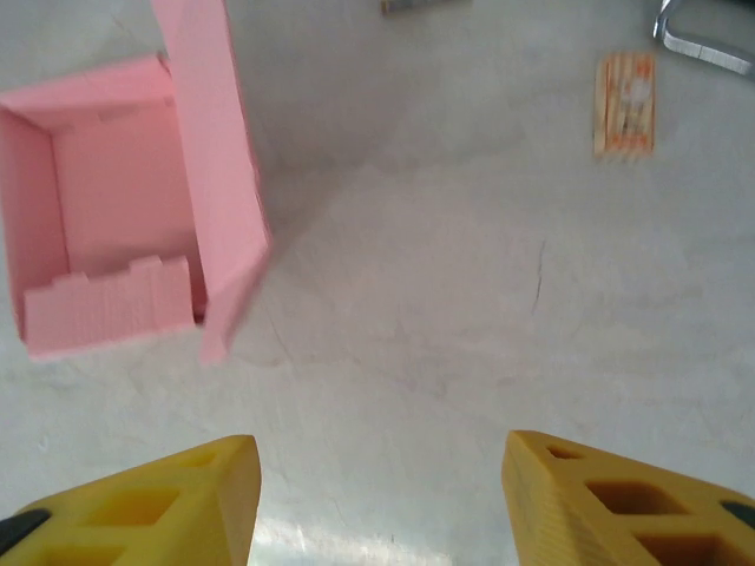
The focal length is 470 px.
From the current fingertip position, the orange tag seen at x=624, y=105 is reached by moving 0.14m right, 0.05m up and 0.22m forward.
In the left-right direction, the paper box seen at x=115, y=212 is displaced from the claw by 0.17m left.
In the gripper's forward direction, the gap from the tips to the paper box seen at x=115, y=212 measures 0.22m.
